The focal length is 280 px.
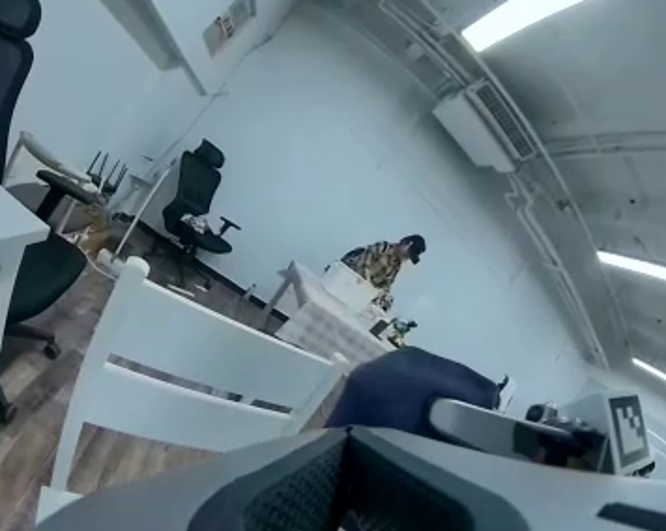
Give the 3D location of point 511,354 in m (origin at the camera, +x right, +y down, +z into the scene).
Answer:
(2.871, 1.383, 3.903)

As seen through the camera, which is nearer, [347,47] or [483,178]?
[347,47]

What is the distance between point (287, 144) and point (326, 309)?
201.8 centimetres

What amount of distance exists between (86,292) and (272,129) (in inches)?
83.88

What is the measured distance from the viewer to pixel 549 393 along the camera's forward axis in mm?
4434

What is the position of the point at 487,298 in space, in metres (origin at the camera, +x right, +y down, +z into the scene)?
(2.131, 0.422, 3.573)

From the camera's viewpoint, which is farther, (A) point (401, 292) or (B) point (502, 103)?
(A) point (401, 292)

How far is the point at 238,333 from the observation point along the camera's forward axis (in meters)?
0.36

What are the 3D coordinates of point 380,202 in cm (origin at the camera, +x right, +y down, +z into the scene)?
(50.9, -68.4, 301.7)

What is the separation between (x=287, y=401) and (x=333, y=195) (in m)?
2.64

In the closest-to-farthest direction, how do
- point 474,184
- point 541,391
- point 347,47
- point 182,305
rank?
point 182,305
point 347,47
point 474,184
point 541,391

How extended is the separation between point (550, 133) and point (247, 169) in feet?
10.36

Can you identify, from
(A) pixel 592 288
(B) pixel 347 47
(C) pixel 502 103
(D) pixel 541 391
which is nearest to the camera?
(C) pixel 502 103

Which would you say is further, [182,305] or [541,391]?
[541,391]

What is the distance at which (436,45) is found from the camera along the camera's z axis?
7.276ft

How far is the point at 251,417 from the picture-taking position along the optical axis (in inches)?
16.13

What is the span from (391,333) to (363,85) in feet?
8.36

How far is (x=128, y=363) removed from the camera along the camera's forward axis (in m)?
1.12

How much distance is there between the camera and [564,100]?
1987 mm

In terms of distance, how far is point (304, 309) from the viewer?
1.28m

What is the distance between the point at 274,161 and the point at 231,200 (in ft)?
1.85

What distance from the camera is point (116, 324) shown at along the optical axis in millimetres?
278

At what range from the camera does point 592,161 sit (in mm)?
2399
